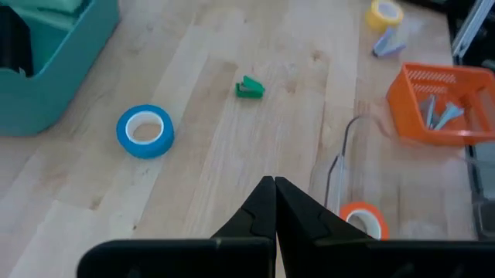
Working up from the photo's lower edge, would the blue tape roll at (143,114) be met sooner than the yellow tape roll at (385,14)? Yes
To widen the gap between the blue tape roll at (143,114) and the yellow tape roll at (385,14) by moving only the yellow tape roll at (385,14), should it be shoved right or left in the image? Right
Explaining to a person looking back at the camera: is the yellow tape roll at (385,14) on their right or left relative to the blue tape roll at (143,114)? Left
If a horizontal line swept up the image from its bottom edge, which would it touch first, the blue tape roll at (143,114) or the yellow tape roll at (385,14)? The blue tape roll
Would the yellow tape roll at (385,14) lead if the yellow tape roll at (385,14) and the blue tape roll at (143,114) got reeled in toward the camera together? No
